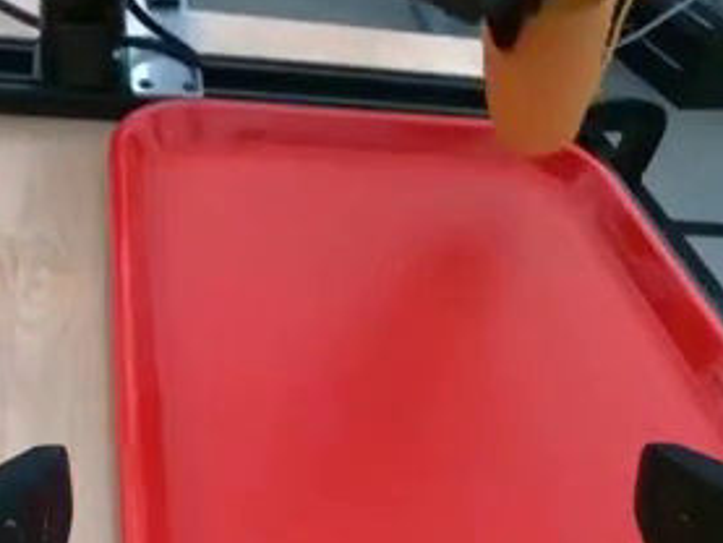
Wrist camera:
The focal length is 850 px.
Where along the depth axis is point column 105, row 37, counting from the camera? Give it in centimeters. A rough figure will do.
=> About 54 cm.
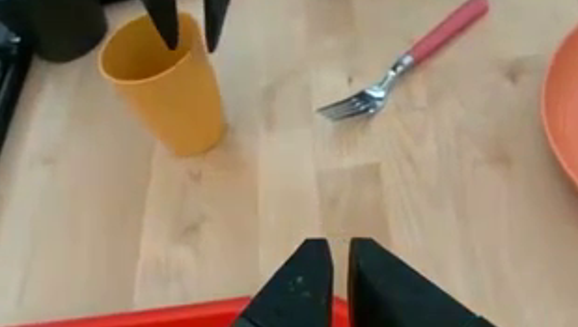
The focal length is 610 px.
Where along the depth axis is point column 385, row 189, counting from the camera? Give it in centimeters. A rough figure will do.
=> About 44 cm.
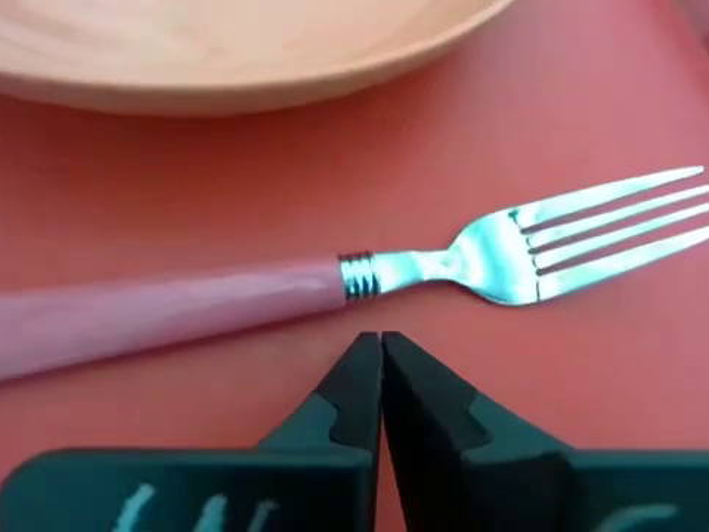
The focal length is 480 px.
Where along the depth axis is point column 90, row 102, counting from the camera? Give it in centimeters. A rough figure will do.
=> About 9 cm.
